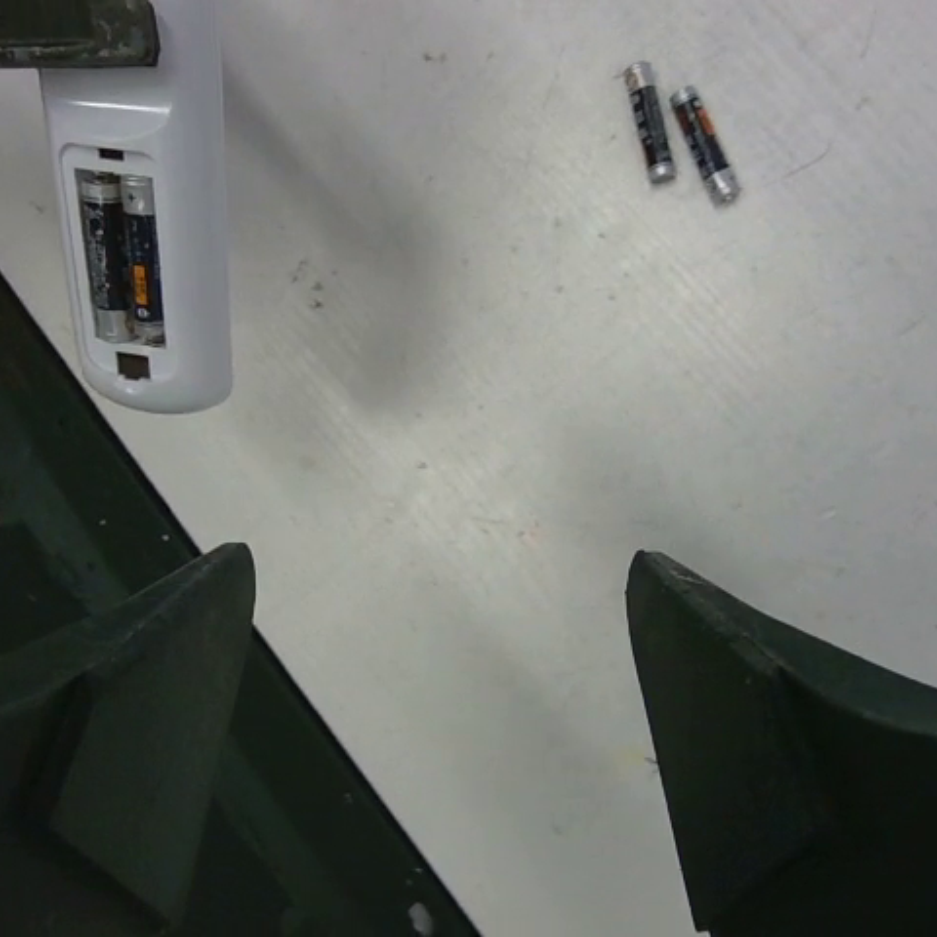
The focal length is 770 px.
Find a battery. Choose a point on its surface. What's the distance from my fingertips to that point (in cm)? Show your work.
Where the fingertips would meet: at (437, 562), depth ≈ 14.9 cm
Battery: at (688, 108), depth ≈ 27.3 cm
Ahead = object depth - fingertip depth = 27.3 - 14.9 = 12.4 cm
Right of the fingertips ≈ 8.7 cm
Down from the fingertips ≈ -14.6 cm
Distance = sqrt(ahead^2 + right^2 + down^2) = sqrt(12.4^2 + 8.7^2 + (-14.6)^2) = 21.0 cm
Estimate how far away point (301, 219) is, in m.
0.325
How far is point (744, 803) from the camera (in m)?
0.090
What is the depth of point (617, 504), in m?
0.297
